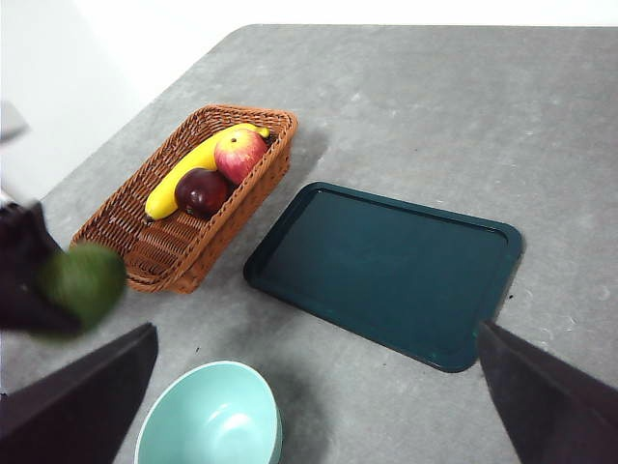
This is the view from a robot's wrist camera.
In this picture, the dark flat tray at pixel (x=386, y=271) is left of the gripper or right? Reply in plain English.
It's right for the dark flat tray at pixel (x=386, y=271).
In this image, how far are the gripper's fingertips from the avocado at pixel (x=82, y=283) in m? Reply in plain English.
roughly 0.219 metres
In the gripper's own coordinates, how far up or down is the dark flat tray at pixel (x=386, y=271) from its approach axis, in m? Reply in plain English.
The up/down move of the end effector in its own frame that lines it up with the dark flat tray at pixel (x=386, y=271) is 0.129 metres down.
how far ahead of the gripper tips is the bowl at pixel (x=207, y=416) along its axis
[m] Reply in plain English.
0.199 metres from the fingertips.
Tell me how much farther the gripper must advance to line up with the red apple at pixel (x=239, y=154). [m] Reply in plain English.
0.430 metres or so.
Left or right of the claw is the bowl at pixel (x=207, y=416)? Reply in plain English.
Pretty sure it's left.
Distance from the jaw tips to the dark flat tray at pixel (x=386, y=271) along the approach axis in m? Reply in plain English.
The dark flat tray at pixel (x=386, y=271) is 0.297 metres ahead.
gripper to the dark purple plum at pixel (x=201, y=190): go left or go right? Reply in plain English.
Easy: left.
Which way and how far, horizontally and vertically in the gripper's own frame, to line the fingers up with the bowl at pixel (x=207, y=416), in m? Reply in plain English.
Aligning the claw with the bowl at pixel (x=207, y=416) in the gripper's own frame takes 0.098 metres to the left and 0.223 metres down.
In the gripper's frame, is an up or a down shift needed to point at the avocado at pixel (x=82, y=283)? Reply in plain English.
In the gripper's own frame, the vertical direction toward the avocado at pixel (x=82, y=283) is down.
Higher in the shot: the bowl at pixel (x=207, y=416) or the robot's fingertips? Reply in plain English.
The robot's fingertips are higher in the shot.
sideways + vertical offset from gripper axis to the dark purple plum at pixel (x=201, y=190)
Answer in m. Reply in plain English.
The alignment correction needed for the dark purple plum at pixel (x=201, y=190) in the gripper's frame is 0.140 metres to the left and 0.074 metres down.
